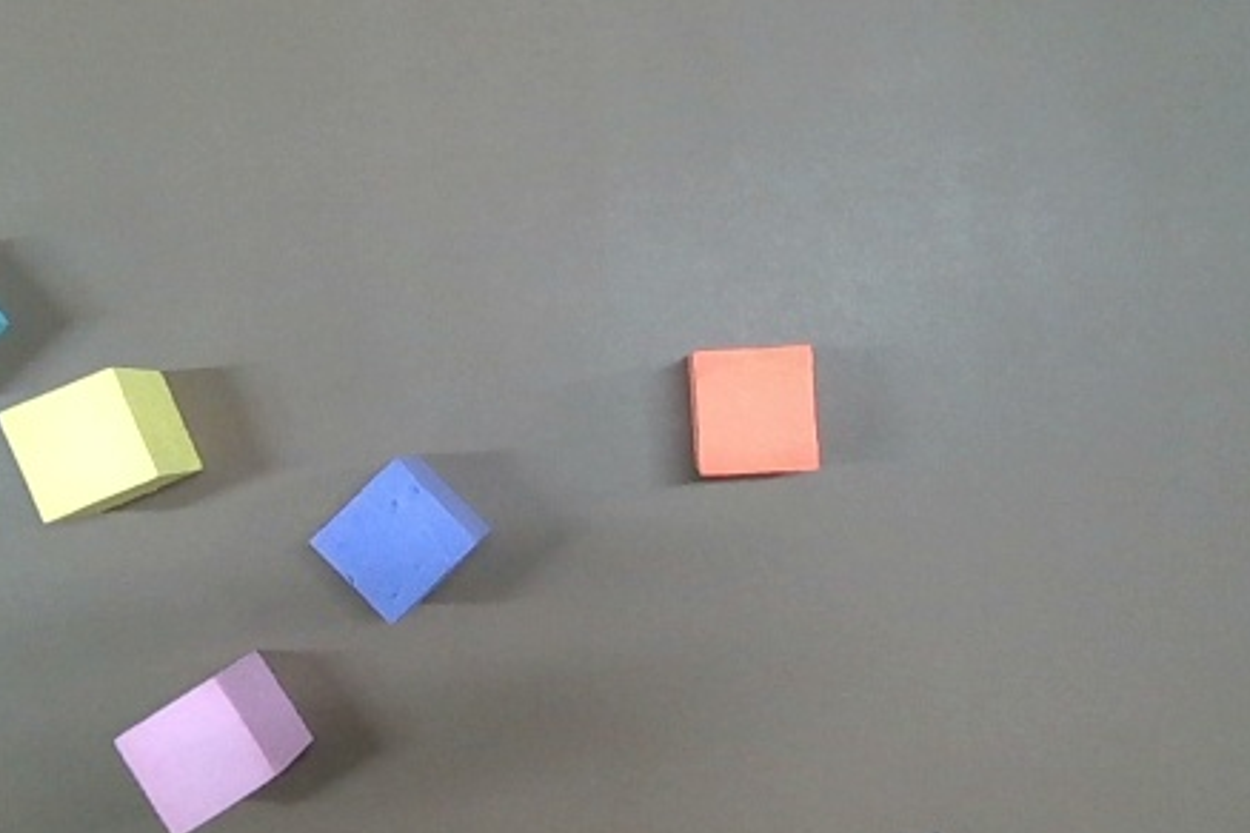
In the image, which direction should the pink block at (209, 748) be nudged to increase its distance from the orange block at (754, 392), left or right? left
To set a sponge in the opposite half of the image from the yellow block at (101, 440), should the robot put it in the right or left half? right
If this photo were flipped top-to-bottom, would the pink block at (209, 748) appear to the left or right of the orange block at (754, 392)? left
